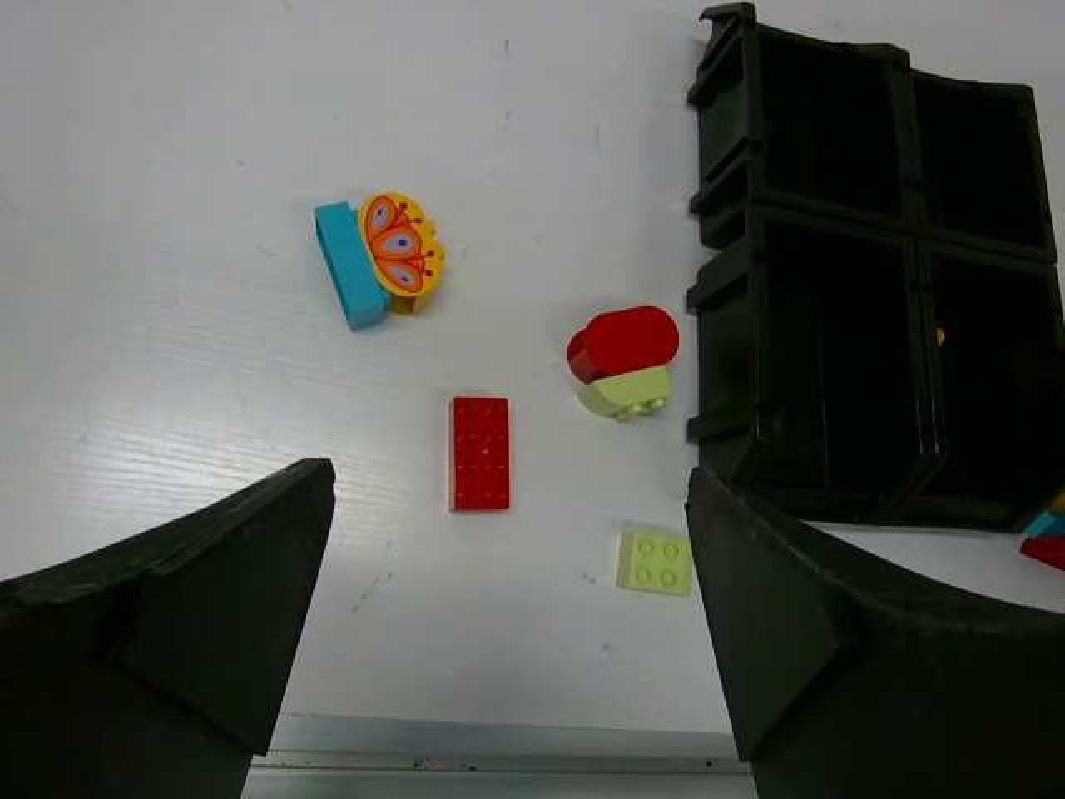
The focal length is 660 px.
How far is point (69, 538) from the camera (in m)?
0.320
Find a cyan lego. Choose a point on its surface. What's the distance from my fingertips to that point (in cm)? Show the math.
Where the fingertips would meet: pixel (505, 478), depth ~ 14.9 cm
Cyan lego: pixel (363, 300), depth ~ 35.2 cm
Ahead = object depth - fingertip depth = 35.2 - 14.9 = 20.3 cm
Right of the fingertips ~ -8.5 cm
Down from the fingertips ~ -7.3 cm
Distance = sqrt(ahead**2 + right**2 + down**2) = sqrt(20.3**2 + (-8.5)**2 + (-7.3)**2) = 23.2 cm
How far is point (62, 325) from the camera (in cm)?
33.8
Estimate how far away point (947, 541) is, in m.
0.463
